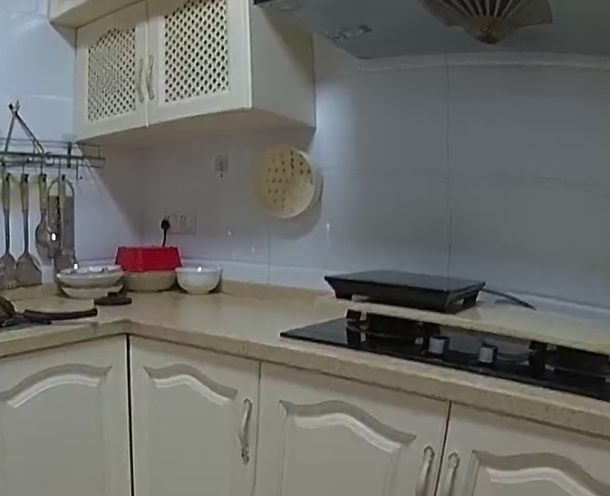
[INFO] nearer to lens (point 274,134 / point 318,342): point 318,342
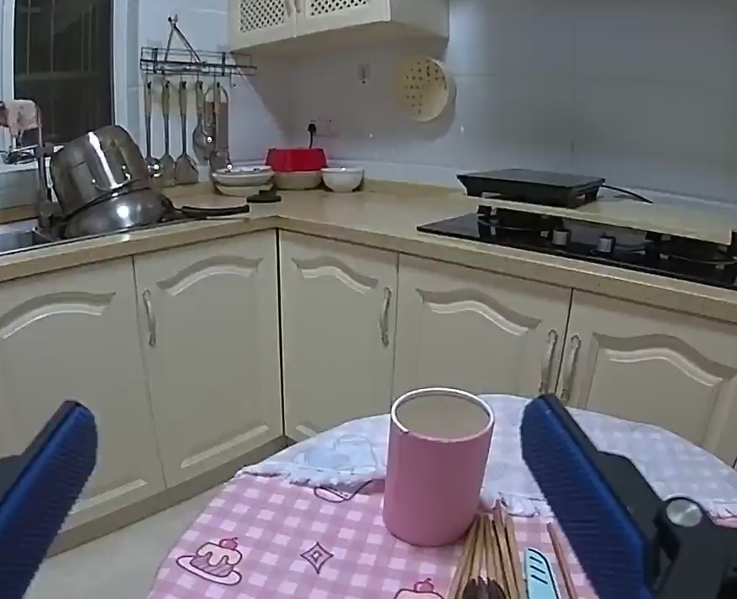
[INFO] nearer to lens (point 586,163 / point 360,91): point 586,163
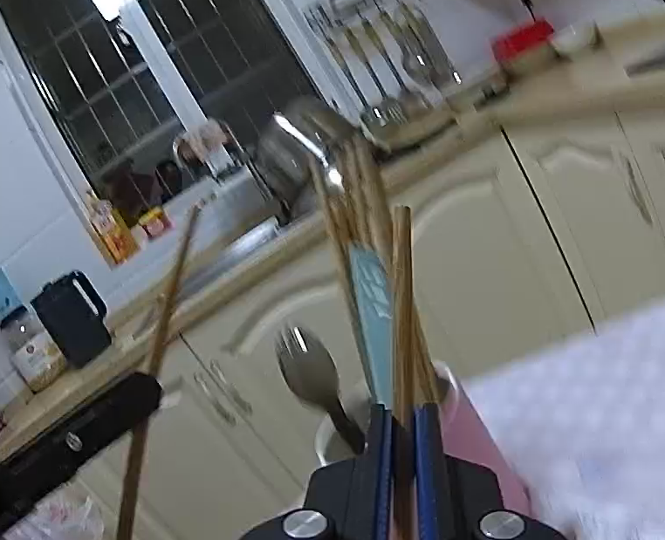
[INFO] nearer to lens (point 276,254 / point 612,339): point 612,339
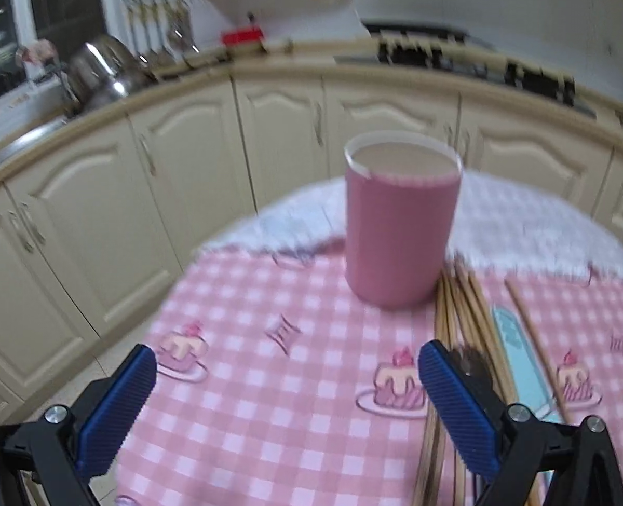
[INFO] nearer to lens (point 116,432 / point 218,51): point 116,432
